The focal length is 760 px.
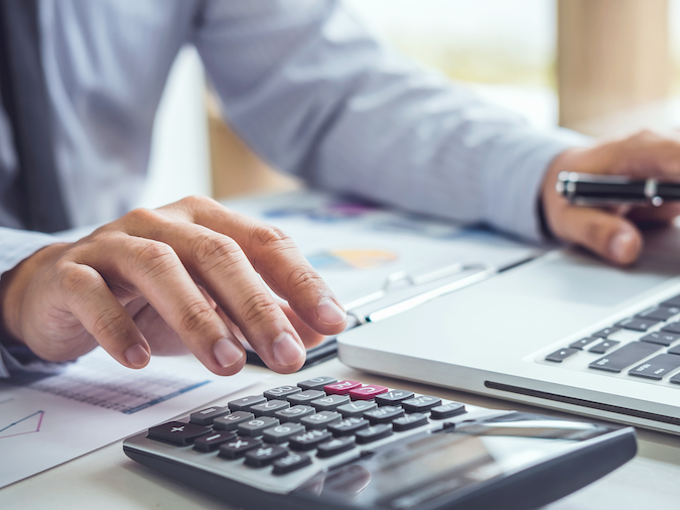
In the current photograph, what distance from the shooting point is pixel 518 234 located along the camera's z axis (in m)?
0.73

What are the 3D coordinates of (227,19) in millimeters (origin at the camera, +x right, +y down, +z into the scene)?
(-148, -309, 1004)

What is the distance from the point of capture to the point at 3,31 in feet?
2.60

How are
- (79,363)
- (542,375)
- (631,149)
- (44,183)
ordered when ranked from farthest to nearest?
(44,183) > (631,149) > (79,363) > (542,375)

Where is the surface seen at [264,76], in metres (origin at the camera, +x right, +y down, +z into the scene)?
(-0.10, -0.23, 1.00)

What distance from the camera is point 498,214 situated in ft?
2.44

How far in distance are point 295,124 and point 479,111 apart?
24cm

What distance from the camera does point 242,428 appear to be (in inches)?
12.4

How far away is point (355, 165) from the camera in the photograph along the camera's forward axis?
2.94ft

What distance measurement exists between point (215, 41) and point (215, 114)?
1220 millimetres

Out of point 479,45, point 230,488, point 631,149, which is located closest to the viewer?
point 230,488

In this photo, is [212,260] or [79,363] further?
[79,363]

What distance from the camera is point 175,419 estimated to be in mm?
361

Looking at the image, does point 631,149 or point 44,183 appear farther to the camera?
point 44,183

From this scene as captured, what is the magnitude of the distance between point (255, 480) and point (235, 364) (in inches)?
3.4

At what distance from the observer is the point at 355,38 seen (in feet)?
3.18

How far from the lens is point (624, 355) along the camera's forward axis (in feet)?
1.22

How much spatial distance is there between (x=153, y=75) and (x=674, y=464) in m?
0.83

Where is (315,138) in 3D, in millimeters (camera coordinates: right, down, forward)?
(-30, -145, 952)

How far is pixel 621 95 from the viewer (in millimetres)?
1296

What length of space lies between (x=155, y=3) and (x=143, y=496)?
2.52 feet

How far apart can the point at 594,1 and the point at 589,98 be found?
0.53 feet

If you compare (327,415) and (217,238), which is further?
(217,238)
